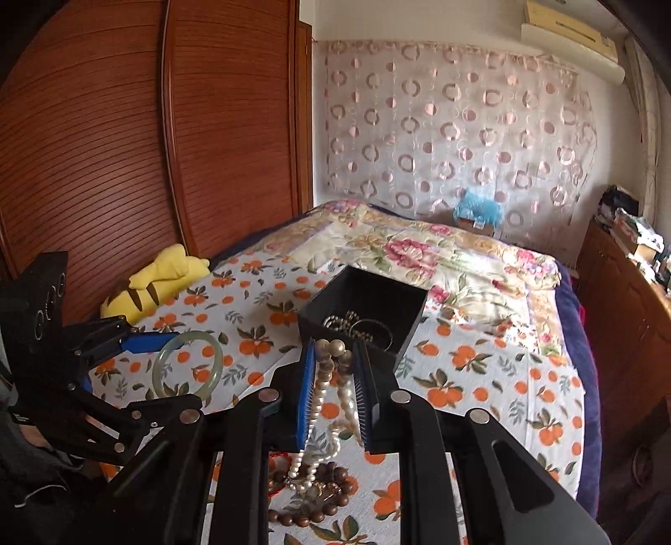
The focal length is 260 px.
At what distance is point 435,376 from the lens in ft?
0.941

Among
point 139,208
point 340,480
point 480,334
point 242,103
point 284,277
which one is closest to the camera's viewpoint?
point 340,480

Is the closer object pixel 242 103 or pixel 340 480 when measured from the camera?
pixel 340 480

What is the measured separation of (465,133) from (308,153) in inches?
54.06

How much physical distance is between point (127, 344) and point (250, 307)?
0.235 m

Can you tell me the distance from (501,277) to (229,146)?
4.220 feet

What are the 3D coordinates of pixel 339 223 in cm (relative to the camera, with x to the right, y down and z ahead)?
(2.9, -30.8, 132.3)

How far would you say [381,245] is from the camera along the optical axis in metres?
1.184

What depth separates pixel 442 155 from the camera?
168.2 cm

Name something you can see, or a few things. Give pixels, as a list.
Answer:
- wooden wardrobe [126, 147]

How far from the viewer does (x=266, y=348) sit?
1.082ft

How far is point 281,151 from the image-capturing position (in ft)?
3.882

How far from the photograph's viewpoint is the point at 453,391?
26.7 centimetres

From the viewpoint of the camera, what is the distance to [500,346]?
1.023ft

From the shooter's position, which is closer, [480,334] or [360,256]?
[480,334]

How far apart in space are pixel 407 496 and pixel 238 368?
297 mm

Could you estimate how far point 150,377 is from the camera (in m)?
0.274

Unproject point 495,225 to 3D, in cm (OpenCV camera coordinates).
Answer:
(120.0, -42.6, 161.3)
